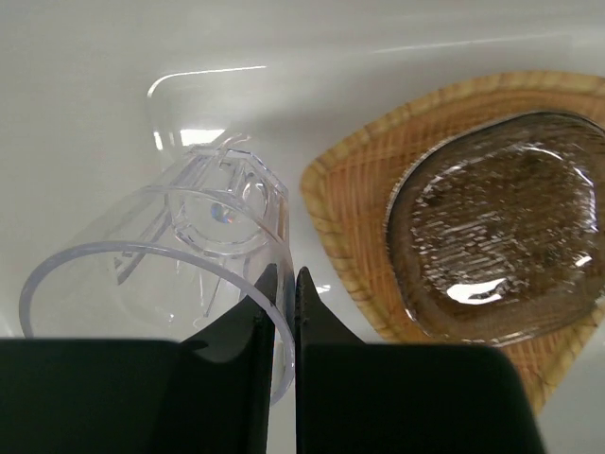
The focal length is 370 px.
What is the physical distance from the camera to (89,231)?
9.04 inches

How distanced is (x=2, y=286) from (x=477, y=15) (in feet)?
1.150

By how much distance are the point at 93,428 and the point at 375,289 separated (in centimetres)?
21.7

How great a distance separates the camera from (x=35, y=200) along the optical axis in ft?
0.783

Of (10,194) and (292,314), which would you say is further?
(10,194)

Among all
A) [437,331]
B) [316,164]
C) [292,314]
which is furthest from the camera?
[437,331]

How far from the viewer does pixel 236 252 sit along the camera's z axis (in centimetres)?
20.2

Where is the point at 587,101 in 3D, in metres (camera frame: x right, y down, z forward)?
(0.162, -0.073, 0.209)

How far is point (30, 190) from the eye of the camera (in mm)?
237

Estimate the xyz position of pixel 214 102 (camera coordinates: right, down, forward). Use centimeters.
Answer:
(-5.3, -7.7, 22.2)

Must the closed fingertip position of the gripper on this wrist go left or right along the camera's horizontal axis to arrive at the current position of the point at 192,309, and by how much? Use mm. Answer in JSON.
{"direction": "left", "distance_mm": 59}

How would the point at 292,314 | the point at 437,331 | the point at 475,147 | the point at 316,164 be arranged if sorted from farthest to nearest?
the point at 437,331, the point at 475,147, the point at 316,164, the point at 292,314

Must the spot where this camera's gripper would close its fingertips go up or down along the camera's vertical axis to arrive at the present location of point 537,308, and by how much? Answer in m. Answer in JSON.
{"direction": "down", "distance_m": 0.035}

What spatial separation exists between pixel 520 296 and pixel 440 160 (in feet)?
0.359

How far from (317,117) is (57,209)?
179 mm

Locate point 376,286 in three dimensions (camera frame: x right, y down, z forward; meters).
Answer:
(0.047, 0.035, 0.235)

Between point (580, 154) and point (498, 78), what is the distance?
7.2 centimetres

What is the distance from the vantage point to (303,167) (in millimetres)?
239

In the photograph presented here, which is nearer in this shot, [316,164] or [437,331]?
[316,164]

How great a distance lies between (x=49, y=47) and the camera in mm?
207

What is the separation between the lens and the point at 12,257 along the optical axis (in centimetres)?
25.3

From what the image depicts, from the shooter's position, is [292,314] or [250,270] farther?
[250,270]

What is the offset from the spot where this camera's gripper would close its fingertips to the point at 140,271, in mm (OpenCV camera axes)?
(-84, 6, 57)

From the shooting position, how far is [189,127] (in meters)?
0.227

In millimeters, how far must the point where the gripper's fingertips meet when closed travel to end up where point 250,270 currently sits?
55

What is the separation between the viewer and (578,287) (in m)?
0.239

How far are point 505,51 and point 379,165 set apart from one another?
0.097m
